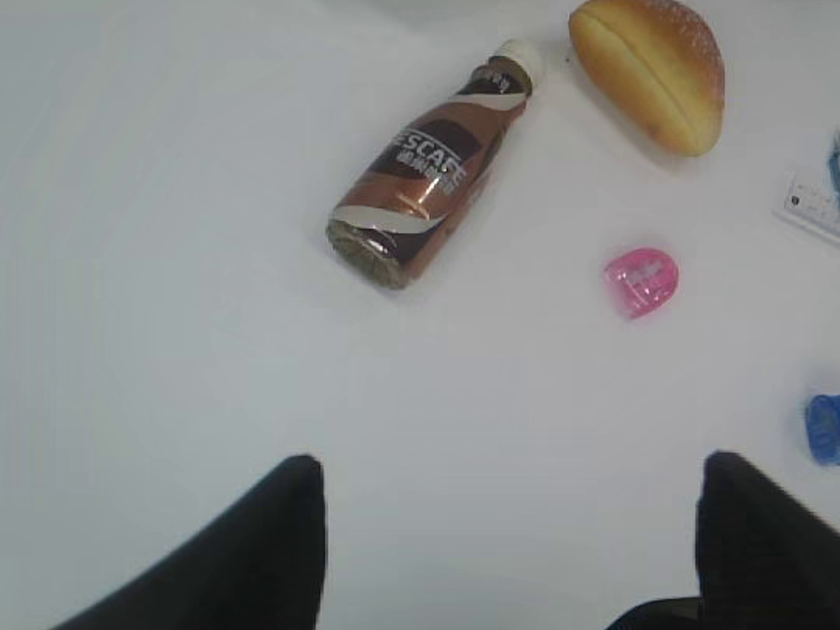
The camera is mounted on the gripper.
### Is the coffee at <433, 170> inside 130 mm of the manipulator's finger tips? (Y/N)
N

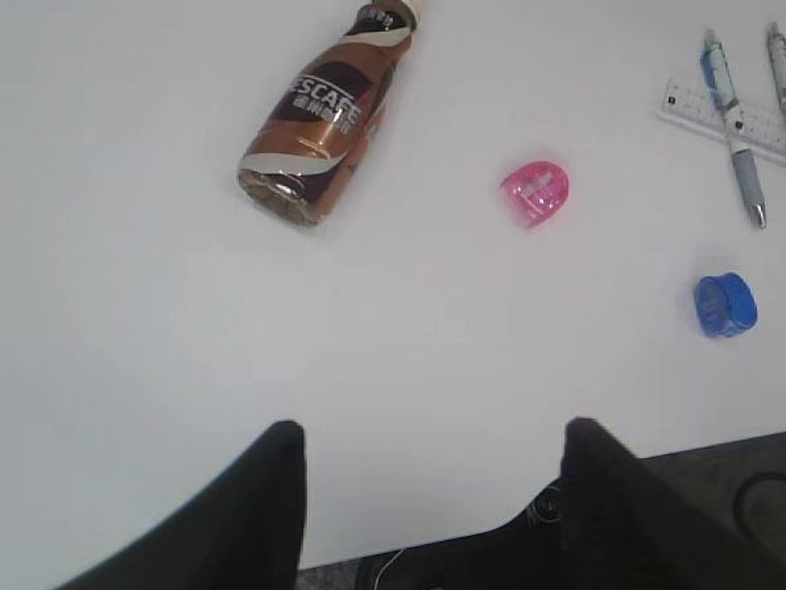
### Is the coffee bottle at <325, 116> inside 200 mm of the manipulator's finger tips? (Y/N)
N

